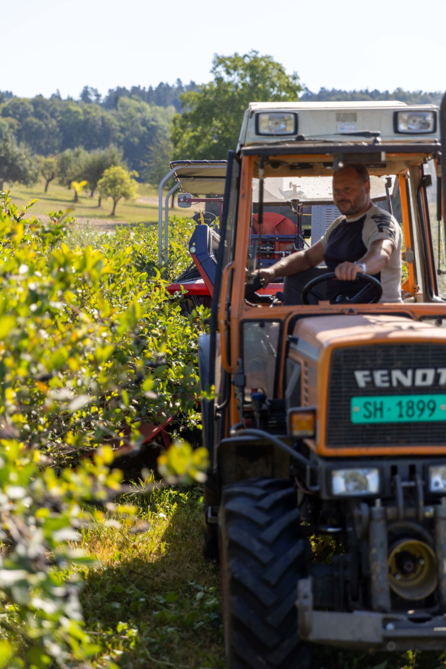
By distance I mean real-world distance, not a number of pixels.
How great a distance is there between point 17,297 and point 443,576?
73.0 inches

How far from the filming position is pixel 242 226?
3.46 metres

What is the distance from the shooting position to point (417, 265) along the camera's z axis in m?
4.28

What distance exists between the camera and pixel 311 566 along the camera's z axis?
112 inches

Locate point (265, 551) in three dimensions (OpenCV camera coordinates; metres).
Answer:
(0.16, 0.80, 2.70)

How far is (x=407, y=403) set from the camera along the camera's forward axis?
279cm

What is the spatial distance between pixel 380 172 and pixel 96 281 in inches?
85.9

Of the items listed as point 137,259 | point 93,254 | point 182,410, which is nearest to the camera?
point 93,254

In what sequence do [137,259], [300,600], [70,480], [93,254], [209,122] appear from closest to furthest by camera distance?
[70,480]
[300,600]
[93,254]
[137,259]
[209,122]

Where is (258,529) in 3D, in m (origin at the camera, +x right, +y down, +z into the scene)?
(0.13, 0.73, 2.76)

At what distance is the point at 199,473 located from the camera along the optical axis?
2.09 meters

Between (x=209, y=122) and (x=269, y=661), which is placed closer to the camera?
(x=269, y=661)

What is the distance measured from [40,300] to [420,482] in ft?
5.04

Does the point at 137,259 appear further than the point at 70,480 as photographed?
Yes

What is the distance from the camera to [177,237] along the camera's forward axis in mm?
16155

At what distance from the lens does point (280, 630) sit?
2.66 metres

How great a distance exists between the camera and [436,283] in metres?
4.10

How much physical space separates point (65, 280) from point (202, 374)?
5.67ft

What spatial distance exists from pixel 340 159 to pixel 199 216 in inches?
403

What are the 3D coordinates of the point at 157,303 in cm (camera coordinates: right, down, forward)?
(-52, -24, 584)

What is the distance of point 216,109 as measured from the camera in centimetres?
4923

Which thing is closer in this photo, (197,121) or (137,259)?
(137,259)

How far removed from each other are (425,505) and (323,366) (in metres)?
0.64
